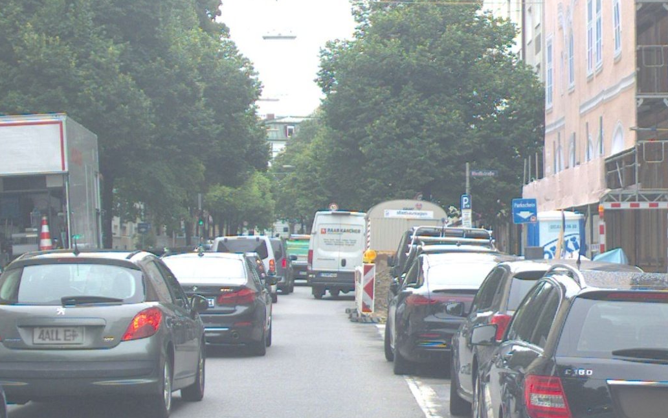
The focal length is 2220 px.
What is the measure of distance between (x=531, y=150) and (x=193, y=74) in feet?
63.7

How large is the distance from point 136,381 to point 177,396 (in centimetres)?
42

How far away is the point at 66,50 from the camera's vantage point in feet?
183

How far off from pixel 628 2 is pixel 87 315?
113 feet

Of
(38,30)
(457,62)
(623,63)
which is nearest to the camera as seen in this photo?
(623,63)

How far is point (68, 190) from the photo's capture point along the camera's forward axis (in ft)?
136

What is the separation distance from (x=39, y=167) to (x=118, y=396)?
21.0 m

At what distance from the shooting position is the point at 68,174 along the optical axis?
39698mm

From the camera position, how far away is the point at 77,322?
60.2ft

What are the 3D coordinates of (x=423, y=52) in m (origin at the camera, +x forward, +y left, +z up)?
(73.14, -2.94, 5.12)

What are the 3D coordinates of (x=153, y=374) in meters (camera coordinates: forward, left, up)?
(18.36, 1.49, -1.36)

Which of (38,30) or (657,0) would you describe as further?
(38,30)

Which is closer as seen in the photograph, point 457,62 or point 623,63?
point 623,63

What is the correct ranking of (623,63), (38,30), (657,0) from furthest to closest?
(38,30) > (623,63) > (657,0)

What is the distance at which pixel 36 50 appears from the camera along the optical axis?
56.5 metres

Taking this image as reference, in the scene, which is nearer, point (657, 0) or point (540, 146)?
point (657, 0)

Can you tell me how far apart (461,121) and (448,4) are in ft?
14.3

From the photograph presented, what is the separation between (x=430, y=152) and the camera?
71313 mm

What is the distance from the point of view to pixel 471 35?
239 ft

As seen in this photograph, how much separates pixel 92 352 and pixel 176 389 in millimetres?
760

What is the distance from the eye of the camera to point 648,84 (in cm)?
4775

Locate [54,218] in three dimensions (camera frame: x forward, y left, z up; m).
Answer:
(41.75, 5.22, -0.18)

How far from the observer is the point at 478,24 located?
73523 millimetres
